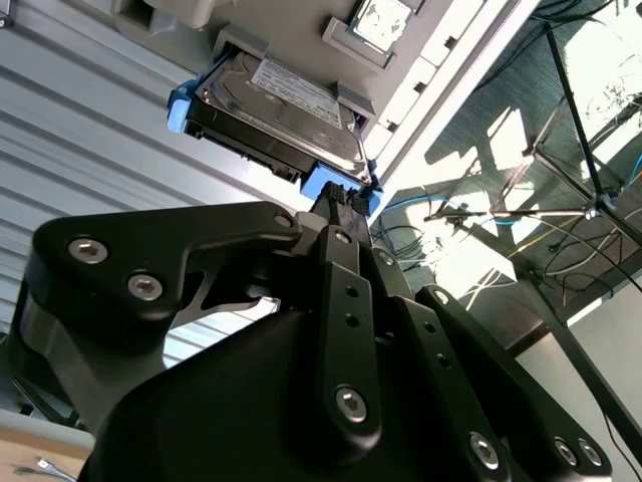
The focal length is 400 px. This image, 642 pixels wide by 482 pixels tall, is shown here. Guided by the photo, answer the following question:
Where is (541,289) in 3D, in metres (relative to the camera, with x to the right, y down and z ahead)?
(0.828, 0.189, 1.472)

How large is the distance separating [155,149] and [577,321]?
4.321 feet

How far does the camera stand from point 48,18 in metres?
0.301

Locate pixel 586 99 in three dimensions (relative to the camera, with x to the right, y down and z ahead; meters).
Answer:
(0.769, -0.401, 1.130)

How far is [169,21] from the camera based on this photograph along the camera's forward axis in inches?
11.18

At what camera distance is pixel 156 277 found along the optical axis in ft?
0.243

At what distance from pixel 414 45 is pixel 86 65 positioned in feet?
0.867

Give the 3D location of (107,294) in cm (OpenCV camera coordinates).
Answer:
(-3.6, 0.9, 6.6)

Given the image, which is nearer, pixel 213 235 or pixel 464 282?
pixel 213 235

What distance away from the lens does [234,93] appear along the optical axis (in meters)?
0.202

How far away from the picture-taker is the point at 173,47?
0.309 m

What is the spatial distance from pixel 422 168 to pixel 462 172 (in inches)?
5.19

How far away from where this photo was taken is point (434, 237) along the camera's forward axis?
138.1 centimetres

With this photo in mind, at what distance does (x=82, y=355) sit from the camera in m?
0.068

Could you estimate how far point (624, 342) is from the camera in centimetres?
115.6

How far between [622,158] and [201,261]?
1.513 metres

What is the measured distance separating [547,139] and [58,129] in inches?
49.71

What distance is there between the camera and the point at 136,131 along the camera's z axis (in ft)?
1.150

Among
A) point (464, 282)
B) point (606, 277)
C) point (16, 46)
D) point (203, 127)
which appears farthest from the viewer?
point (464, 282)

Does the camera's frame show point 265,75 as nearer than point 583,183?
Yes

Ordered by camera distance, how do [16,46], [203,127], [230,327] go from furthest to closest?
[230,327] → [16,46] → [203,127]

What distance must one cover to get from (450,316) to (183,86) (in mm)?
159

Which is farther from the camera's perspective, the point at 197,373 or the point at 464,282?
the point at 464,282
